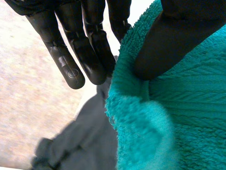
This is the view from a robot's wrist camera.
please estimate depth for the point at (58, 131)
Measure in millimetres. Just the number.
578
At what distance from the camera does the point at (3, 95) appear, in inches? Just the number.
19.4
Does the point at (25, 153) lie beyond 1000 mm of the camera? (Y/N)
N
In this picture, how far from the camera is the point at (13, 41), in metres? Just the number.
0.495
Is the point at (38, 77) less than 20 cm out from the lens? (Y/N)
N
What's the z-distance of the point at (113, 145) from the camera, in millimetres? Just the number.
206
